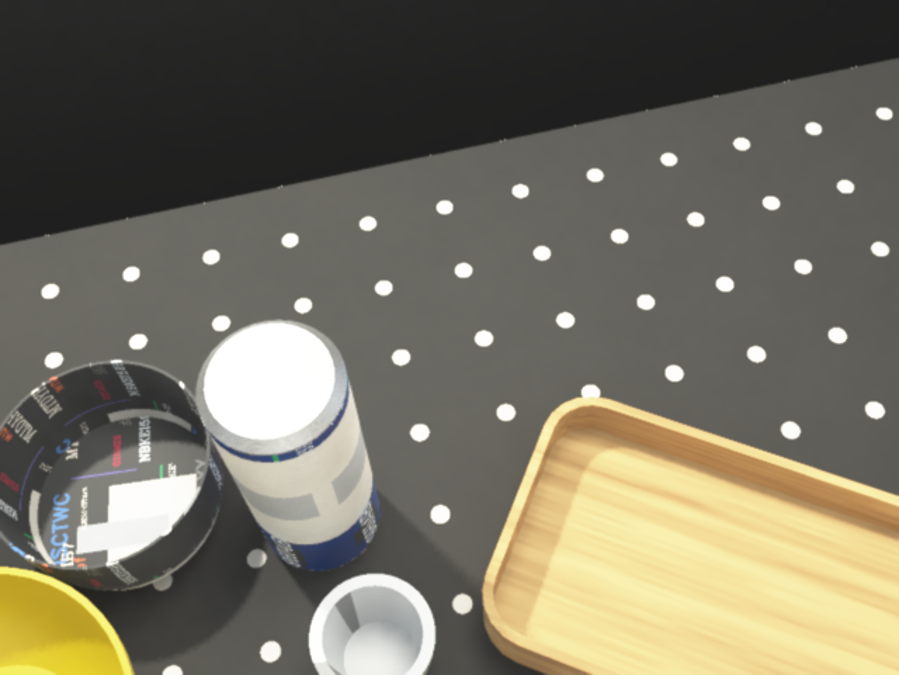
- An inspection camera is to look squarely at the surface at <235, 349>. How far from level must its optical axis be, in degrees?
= 89
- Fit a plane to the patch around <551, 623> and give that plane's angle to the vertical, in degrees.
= 90
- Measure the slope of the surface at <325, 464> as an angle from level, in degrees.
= 90
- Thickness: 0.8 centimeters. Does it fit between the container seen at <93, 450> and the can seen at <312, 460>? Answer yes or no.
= Yes.
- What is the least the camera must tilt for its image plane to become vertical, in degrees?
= 60
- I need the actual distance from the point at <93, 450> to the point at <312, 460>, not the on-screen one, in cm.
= 17.8
